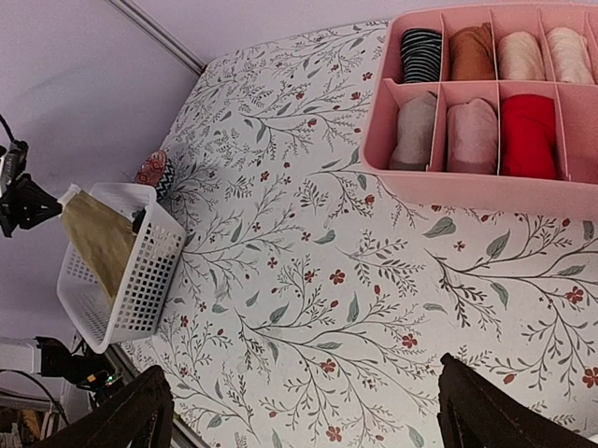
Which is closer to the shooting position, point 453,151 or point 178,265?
point 453,151

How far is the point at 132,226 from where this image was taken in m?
0.490

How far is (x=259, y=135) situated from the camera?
50.6cm

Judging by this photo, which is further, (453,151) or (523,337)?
(453,151)

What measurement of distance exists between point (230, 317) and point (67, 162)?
1.804 ft

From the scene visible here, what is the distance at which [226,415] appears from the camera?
1.129 ft

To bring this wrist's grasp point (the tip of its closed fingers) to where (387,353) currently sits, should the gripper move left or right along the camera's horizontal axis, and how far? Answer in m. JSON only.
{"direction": "right", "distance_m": 0.081}

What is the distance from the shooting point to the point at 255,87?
1.881 ft

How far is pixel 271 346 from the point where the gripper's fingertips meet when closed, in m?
0.275

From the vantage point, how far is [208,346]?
0.400 m

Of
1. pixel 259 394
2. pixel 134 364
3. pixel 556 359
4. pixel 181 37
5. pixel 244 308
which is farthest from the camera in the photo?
pixel 181 37

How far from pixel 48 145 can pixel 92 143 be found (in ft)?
0.375

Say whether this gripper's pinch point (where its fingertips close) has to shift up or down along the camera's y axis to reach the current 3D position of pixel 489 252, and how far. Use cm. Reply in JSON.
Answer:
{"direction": "up", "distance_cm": 2.4}

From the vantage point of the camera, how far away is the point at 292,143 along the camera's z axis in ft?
1.492

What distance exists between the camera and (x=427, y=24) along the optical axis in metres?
0.315

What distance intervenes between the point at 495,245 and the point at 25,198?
0.614 meters

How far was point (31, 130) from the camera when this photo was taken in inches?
19.83

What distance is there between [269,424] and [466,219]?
0.306 m

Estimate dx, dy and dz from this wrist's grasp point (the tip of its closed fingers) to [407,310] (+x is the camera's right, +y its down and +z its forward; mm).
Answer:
(101, 32, 192)

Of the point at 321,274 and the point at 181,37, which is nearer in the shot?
the point at 321,274

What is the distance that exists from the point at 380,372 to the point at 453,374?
0.214 m

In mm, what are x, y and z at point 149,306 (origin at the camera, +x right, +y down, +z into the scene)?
(-234, 130, 442)

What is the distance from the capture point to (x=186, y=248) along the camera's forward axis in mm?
502

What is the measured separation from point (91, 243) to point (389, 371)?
438 mm

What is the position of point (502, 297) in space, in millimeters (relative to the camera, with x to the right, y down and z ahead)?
(180, 67, 241)

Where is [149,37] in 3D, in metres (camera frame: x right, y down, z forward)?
(-0.393, -0.481, 0.673)

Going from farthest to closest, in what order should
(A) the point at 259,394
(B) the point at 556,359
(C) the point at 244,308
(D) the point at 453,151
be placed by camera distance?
1. (C) the point at 244,308
2. (A) the point at 259,394
3. (D) the point at 453,151
4. (B) the point at 556,359
